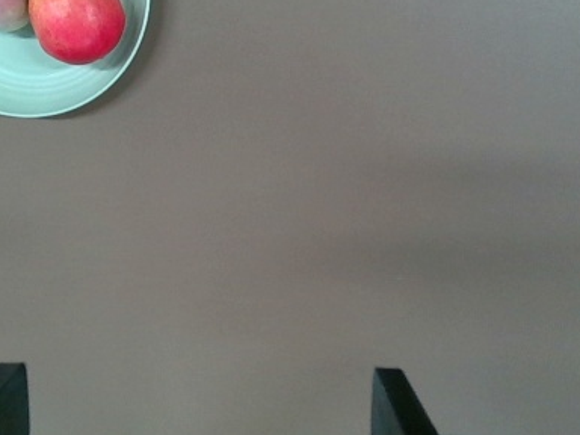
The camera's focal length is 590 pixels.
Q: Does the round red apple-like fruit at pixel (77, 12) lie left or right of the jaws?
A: Left
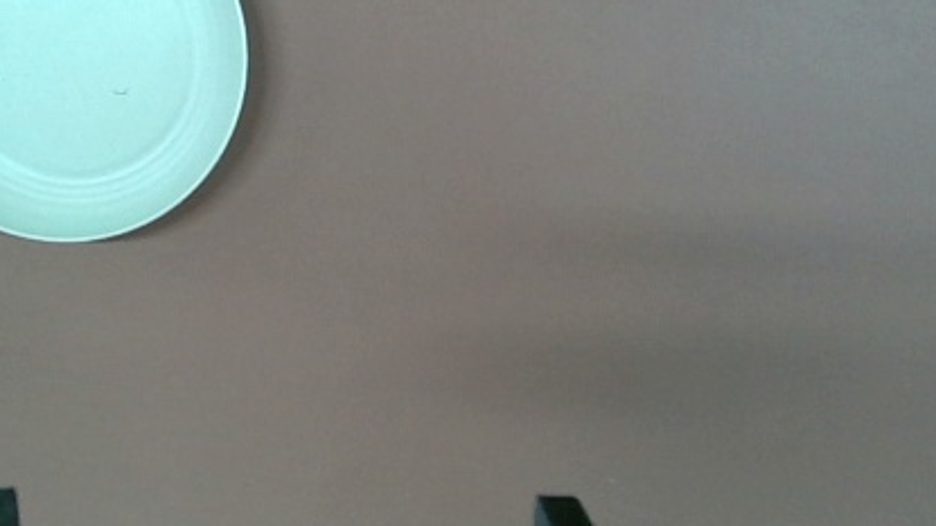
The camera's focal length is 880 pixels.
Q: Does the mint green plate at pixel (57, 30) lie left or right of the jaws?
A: Left
